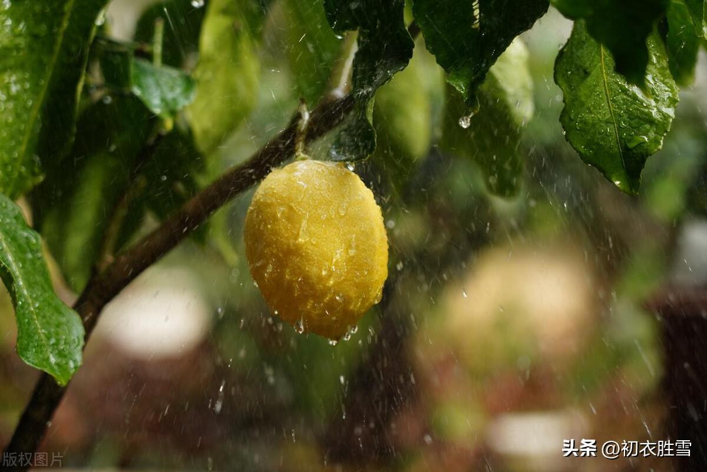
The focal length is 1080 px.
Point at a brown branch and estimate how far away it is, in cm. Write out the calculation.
Position in the image: (167, 241)
Edge pixels: (5, 450), (411, 26)
Size in pixels = √((411 − 5)² + (450 − 26)²) = 587 px
Real size ≈ 25.5 cm
Distance = focal length × real size / size in pixels = 1080 × 25.5 / 587 = 46.9 cm
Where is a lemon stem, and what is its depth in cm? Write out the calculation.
Position in the image: (301, 131)
Edge pixels: (299, 159), (303, 99)
Size in pixels = √((303 − 299)² + (159 − 99)²) = 60 px
Real size ≈ 2.6 cm
Distance = focal length × real size / size in pixels = 1080 × 2.6 / 60 = 46.8 cm
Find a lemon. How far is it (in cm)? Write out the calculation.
Position in the image: (316, 247)
Edge pixels: (299, 160), (336, 338)
Size in pixels = √((336 − 299)² + (338 − 160)²) = 182 px
Real size ≈ 7.5 cm
Distance = focal length × real size / size in pixels = 1080 × 7.5 / 182 = 44.5 cm
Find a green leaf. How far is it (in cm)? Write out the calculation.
Position in the image: (89, 184)
Edge pixels: (62, 273), (124, 96)
Size in pixels = √((124 − 62)² + (273 − 96)²) = 188 px
Real size ≈ 9.4 cm
Distance = focal length × real size / size in pixels = 1080 × 9.4 / 188 = 54.0 cm
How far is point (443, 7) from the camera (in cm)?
38.2
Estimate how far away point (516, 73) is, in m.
0.51
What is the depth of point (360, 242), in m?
0.44
